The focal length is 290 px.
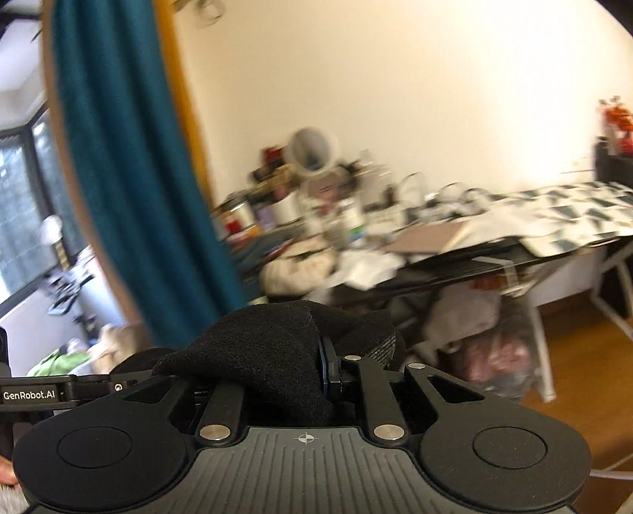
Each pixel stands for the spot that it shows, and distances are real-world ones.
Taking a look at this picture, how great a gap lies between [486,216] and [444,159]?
1.071 ft

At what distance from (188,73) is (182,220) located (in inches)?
39.71

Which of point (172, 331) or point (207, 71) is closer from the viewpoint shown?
point (172, 331)

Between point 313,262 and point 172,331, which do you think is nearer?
point 172,331

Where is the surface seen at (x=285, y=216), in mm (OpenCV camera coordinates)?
(-64, -231, 1144)

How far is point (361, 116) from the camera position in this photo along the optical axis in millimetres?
1041

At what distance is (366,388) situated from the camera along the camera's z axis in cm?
7.5

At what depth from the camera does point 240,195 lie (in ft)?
3.89

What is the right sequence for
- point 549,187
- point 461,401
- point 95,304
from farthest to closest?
point 95,304 → point 549,187 → point 461,401

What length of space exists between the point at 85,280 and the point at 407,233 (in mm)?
1730

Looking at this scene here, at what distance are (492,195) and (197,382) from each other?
1297mm

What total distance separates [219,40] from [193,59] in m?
0.16

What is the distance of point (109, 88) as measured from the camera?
43.2 cm

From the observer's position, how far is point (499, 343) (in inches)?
36.13

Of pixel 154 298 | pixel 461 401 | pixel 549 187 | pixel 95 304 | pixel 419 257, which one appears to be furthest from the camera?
pixel 95 304

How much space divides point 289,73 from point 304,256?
794 mm

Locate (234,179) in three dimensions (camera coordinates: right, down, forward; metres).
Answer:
(-0.305, -0.432, 1.264)

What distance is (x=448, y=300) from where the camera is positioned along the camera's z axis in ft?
3.08

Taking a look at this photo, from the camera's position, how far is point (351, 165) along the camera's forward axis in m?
1.09

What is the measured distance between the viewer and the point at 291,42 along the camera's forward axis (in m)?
0.96

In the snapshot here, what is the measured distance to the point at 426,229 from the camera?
2.852 feet

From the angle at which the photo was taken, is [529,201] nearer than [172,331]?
No

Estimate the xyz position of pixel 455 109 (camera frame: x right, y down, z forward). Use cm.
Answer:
(61.3, -66.4, 93.3)
